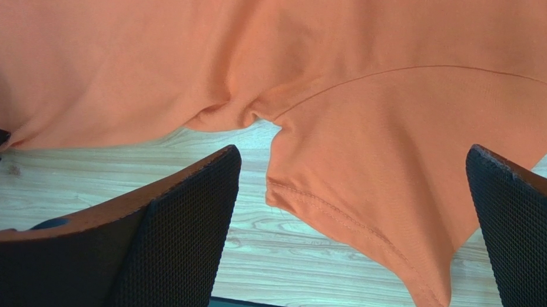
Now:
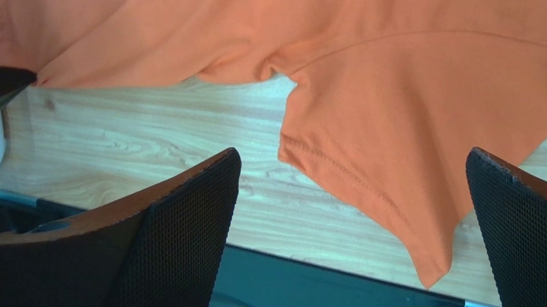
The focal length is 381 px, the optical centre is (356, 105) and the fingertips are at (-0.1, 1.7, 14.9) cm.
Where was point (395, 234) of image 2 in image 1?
[391, 270]
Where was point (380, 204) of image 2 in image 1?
[374, 241]
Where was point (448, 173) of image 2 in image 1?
[441, 207]
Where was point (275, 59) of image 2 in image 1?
[257, 105]
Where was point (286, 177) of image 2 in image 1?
[273, 226]
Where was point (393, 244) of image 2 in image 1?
[388, 285]
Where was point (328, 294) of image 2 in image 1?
out of view
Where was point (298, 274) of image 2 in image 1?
out of view
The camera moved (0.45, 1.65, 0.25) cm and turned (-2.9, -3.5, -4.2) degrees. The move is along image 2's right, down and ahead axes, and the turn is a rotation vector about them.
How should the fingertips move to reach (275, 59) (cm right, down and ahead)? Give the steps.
Same point in image 1: (257, 105)
Lens distortion: small
Corrected for the turn = (257, 105) rotated by (2.9, 3.5, 4.2) degrees = (282, 80)
Disparity in y = 80 − 59 = 21 px
Pixels from centre = 80 − 105 = -25 px
Depth = (focal length × move down − pixels from centre × move ahead) / disparity = (381 × 1.65 − (-25) × 0.25) / 21 = (628.65 − (-6.25)) / 21 = 634.9 / 21 = 30.2 cm
Right of the camera = (x − centre x) × depth / focal length = (275 − 356) × 30.2 / 381 = -6.4 cm
Down from the camera = (y − centre y) × depth / focal length = (59 − 105) × 30.2 / 381 = -3.6 cm
Offset = (right, down, depth) − fingertips = (-6.4, -3.6, 30.2) − (-0.1, 1.7, 14.9) = (-6.3, -5.3, 15.3) cm
Is that point where the fingertips would close? no
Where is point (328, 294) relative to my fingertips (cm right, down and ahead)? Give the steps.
Same point in image 1: out of view, so can't triangulate
Depth by eye ≈ 31.6 cm
Right of the camera = (x − centre x) × depth / focal length = (328 − 356) × 31.6 / 381 = -2.3 cm
Down from the camera = (y − centre y) × depth / focal length = (294 − 105) × 31.6 / 381 = 15.7 cm
Offset = (right, down, depth) − fingertips = (-2.3, 15.7, 31.6) − (-0.1, 1.7, 14.9) = (-2.2, 14.0, 16.7) cm
Is that point where the fingertips would close? no
